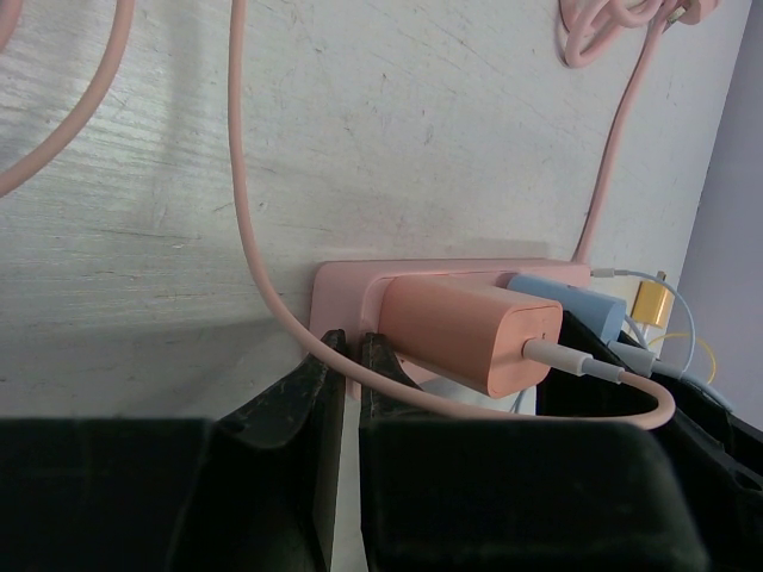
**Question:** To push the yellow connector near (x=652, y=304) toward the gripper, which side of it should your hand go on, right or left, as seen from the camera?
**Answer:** right

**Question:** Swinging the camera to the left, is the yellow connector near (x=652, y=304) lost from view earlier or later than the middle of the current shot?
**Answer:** earlier

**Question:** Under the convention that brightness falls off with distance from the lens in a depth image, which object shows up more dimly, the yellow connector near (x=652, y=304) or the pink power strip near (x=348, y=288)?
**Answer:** the yellow connector

